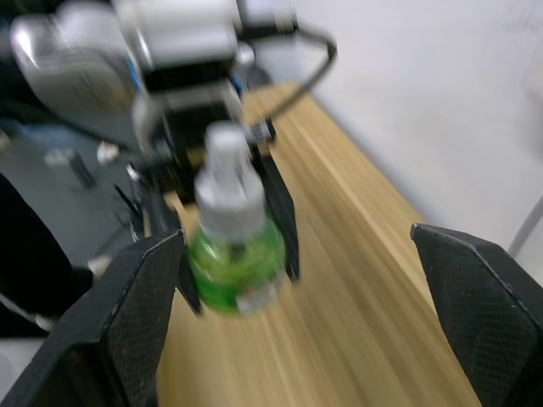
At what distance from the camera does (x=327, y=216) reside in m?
0.434

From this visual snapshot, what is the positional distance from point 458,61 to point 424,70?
0.162 feet

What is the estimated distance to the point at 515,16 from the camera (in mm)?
257

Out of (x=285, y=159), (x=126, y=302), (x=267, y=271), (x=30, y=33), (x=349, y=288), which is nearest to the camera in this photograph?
(x=126, y=302)

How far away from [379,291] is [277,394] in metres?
0.147

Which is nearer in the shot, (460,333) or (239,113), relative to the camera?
(460,333)

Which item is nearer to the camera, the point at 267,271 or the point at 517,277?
the point at 517,277

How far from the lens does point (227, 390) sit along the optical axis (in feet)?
1.024

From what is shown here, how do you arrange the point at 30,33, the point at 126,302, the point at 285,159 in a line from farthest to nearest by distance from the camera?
1. the point at 285,159
2. the point at 30,33
3. the point at 126,302

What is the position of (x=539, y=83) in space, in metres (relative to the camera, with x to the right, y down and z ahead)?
(0.211, -0.098, 0.258)

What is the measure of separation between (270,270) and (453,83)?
1.011 feet

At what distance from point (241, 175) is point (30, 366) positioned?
0.086m

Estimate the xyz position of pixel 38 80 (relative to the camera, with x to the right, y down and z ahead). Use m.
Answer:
(-0.164, -0.088, 0.227)

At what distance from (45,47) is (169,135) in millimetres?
143

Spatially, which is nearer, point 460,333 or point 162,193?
point 460,333

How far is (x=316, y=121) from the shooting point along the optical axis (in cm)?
57.3

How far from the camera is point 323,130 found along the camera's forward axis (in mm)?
555

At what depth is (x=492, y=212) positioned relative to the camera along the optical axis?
349 millimetres

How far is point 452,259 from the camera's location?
8.2 cm

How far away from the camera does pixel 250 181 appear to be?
13.0 centimetres

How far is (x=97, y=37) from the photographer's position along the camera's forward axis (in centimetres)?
23.0

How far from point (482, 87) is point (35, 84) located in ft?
1.229

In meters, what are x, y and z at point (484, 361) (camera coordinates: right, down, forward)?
(0.045, 0.033, 0.070)
